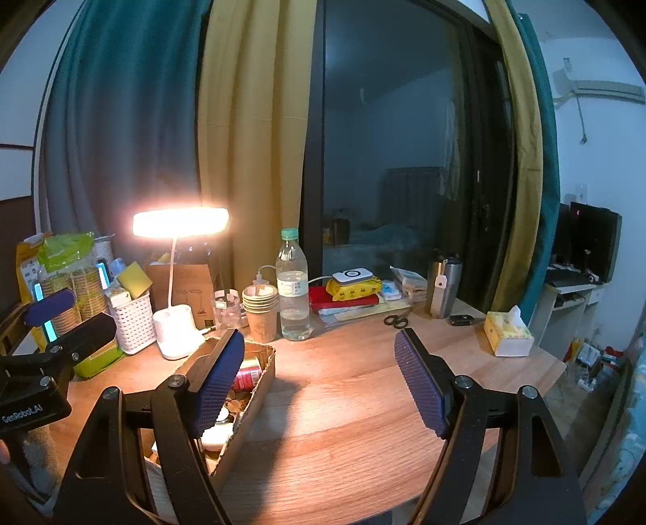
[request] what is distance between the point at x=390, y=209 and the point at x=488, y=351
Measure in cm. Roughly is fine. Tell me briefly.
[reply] Straight-line distance, the point at x=390, y=209 to the point at x=488, y=351: 62 cm.
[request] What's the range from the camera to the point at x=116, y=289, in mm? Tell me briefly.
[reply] The range from the camera to the point at x=116, y=289 is 373 mm.
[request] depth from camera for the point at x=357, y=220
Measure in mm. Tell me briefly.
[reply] The z-distance from the camera to the point at x=357, y=220 is 832 mm.
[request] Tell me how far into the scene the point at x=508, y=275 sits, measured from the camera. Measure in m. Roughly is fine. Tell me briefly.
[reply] Along the camera's viewing axis, the point at x=508, y=275 is 0.92 m out.
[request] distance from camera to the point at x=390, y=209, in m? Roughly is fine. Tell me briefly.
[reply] The point at x=390, y=209 sits 0.89 m from the camera.
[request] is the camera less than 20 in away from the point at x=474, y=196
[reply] No
